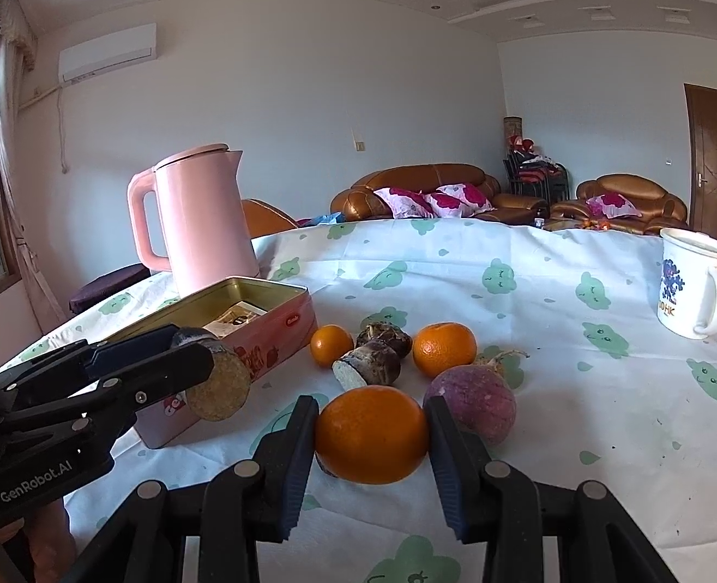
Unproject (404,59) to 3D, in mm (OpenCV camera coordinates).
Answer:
(466, -2496, 2937)

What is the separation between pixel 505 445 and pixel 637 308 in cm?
26.8

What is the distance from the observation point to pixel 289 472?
0.07m

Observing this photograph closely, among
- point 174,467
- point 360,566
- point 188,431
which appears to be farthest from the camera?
point 188,431

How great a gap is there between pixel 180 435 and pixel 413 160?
3.47 meters

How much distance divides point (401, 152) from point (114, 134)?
8.622 ft

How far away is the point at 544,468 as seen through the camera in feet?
0.47

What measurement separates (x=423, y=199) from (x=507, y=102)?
2.78m

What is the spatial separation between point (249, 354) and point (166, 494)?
0.664 ft

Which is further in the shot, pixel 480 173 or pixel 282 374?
pixel 480 173

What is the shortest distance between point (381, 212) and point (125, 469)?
2.55m

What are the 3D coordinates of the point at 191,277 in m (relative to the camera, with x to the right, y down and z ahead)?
(-0.247, -0.024, 0.454)

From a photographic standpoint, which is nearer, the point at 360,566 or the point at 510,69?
the point at 360,566

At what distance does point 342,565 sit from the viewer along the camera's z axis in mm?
113

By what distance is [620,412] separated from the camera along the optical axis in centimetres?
16.2

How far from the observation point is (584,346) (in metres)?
0.24

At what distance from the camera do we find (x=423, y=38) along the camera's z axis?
2.98 metres

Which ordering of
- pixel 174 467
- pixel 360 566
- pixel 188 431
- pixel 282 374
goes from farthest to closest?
pixel 282 374 → pixel 188 431 → pixel 174 467 → pixel 360 566

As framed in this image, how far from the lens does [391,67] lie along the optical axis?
2.88m

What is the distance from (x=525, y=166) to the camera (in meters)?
3.54

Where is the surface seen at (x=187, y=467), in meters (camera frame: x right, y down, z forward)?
(-0.113, 0.112, 0.176)

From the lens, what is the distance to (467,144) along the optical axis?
363.9 cm

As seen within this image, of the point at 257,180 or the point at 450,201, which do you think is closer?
the point at 257,180
